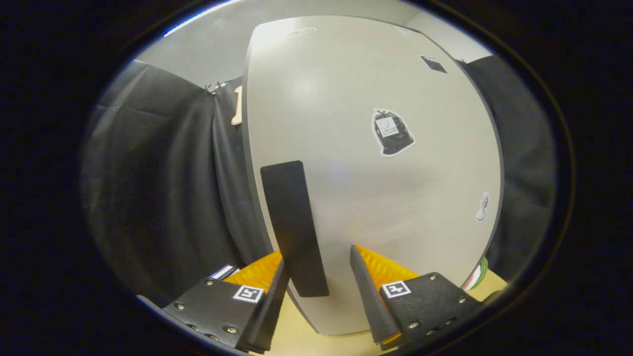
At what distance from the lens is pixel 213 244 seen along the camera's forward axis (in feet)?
1.87

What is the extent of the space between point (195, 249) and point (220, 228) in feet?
0.59

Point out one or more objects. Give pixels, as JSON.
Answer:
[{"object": "white shoe cabinet door", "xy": [376, 198]}, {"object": "flat black handle strip", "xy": [294, 227]}]

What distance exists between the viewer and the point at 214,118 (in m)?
0.56

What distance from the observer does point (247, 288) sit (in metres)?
0.07

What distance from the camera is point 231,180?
0.61m

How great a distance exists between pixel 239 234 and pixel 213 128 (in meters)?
0.55

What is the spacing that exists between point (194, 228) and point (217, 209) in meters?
0.16

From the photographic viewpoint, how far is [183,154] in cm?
47.9

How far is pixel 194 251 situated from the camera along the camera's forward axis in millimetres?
475

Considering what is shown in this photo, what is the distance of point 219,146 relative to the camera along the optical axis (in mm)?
586

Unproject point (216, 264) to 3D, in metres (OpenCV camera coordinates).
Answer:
(-0.476, 0.418, 0.539)

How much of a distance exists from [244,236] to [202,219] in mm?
208

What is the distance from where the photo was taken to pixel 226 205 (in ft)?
2.02

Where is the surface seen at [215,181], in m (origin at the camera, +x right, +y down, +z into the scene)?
(-0.460, -0.017, 0.603)
